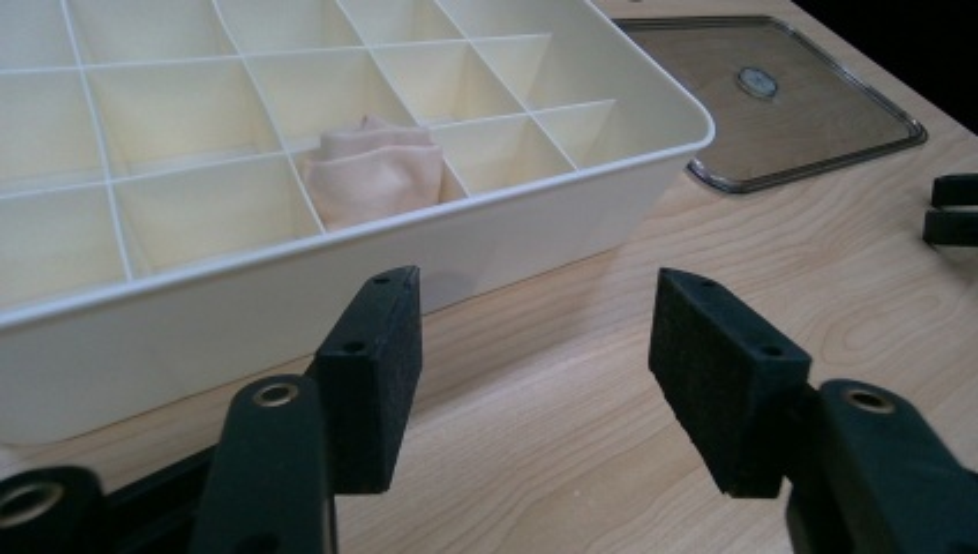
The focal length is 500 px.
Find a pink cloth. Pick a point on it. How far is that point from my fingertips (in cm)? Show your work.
Where the fingertips would meet: pixel (532, 310), depth ~ 11.4 cm
Pink cloth: pixel (372, 171), depth ~ 18.5 cm
Forward = object depth - fingertip depth = 18.5 - 11.4 = 7.1 cm
Right of the fingertips ~ -5.3 cm
Down from the fingertips ~ -4.6 cm
Straight-line distance = sqrt(forward**2 + right**2 + down**2) = sqrt(7.1**2 + (-5.3)**2 + (-4.6)**2) = 10.0 cm
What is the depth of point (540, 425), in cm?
20.3
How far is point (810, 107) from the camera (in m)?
0.433
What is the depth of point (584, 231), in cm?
22.7
